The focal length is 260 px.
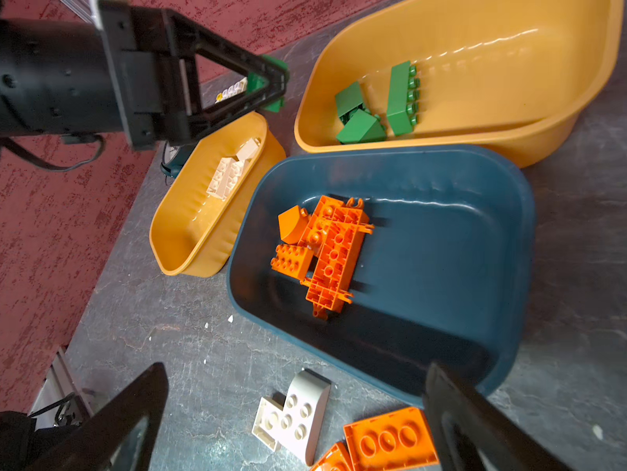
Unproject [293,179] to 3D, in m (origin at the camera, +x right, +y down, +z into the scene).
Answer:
(-0.025, -0.061, 0.305)

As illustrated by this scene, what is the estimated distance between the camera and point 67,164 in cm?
58.5

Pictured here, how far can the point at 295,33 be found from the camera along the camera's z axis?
1.699 feet

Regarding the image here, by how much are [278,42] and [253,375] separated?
22.97 inches

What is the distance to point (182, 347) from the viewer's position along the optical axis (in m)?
0.38

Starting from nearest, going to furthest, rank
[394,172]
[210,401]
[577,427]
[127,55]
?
[127,55]
[577,427]
[394,172]
[210,401]

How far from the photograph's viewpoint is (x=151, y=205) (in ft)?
1.98

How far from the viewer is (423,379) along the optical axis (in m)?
0.20

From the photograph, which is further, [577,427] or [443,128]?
[443,128]

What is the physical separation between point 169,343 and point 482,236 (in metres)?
0.43

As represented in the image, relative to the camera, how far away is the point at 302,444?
0.23 meters

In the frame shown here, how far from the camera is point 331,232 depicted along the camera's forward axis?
28.2 centimetres

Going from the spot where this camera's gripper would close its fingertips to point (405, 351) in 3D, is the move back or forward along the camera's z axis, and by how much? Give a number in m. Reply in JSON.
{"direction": "forward", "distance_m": 0.130}

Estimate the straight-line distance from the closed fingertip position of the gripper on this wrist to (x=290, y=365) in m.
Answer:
0.20

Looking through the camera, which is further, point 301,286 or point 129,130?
point 301,286

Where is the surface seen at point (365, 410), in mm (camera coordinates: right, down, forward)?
(43, 138, 231)

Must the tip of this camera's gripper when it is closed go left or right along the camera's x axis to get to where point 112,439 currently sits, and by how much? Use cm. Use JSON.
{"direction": "left", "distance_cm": 4.3}

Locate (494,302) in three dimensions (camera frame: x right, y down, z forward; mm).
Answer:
(130, 45, 203)

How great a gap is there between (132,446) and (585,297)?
257mm

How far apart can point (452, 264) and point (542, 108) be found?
0.470 feet

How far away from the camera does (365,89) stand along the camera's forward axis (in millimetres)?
349

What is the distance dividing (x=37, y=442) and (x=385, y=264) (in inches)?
21.66

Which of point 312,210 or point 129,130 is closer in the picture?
point 129,130

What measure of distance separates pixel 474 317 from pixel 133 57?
269mm

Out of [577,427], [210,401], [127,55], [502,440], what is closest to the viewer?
[502,440]

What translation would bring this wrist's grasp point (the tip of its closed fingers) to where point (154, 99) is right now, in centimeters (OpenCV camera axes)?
(-7.9, -11.8, 4.0)

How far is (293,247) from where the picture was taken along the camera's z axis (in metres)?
0.29
